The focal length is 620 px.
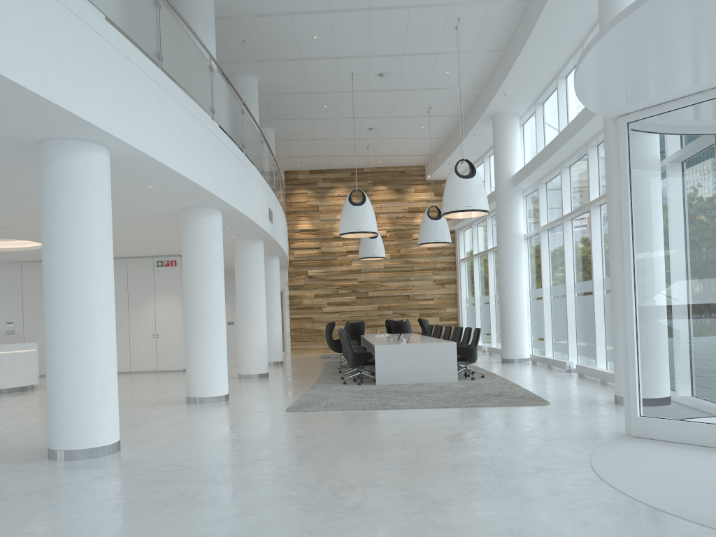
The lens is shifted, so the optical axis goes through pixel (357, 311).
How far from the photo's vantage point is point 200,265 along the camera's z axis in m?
9.75

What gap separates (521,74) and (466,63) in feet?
4.42

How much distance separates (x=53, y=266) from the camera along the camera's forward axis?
5.97 m

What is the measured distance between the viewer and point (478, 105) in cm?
1567

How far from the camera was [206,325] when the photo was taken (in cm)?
975

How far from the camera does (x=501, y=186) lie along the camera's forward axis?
15242mm

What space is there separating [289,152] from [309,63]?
7113 mm

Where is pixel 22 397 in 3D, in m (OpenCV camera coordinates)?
(-6.31, 1.62, 11.65)

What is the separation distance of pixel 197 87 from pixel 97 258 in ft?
11.5

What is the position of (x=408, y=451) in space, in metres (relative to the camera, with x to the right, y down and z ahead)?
(0.47, 1.30, 5.78)

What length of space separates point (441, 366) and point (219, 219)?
185 inches

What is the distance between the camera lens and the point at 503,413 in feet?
25.3

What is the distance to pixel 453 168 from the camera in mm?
11437

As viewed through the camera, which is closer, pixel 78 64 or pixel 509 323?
pixel 78 64

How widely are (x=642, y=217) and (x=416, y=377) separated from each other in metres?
6.01

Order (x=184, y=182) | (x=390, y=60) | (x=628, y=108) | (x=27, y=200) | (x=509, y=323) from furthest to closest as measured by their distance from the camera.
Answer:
(x=509, y=323), (x=390, y=60), (x=27, y=200), (x=184, y=182), (x=628, y=108)

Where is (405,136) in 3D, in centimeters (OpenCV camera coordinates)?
(144, -532, 1888)

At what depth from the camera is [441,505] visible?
4100 mm

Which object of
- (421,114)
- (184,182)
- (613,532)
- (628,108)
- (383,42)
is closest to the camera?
(613,532)

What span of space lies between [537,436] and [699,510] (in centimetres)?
244

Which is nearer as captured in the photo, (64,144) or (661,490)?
(661,490)

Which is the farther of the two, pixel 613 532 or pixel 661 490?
pixel 661 490

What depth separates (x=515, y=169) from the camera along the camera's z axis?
1518 centimetres
